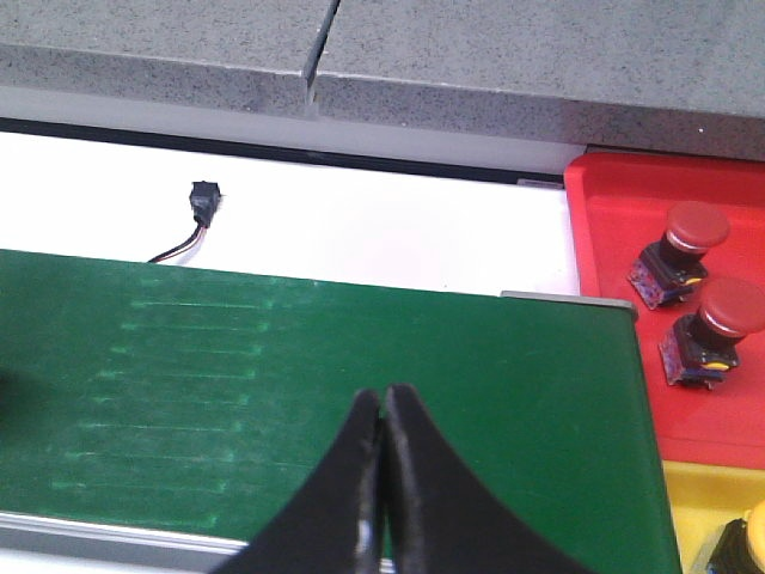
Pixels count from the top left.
(1) Along the gripper's pointing direction, would the yellow plastic tray at 693,508 lie beyond a 40cm advance? Return a boolean.
Solution: False
(2) Along the gripper's pointing direction, would the red plastic tray at 610,275 lie beyond a 60cm advance? Return a boolean.
Solution: False
(3) how far up or down should you move the gripper, in its own frame, to line up on the yellow plastic tray at 693,508? Answer in centimetres.
Solution: 17.2cm down
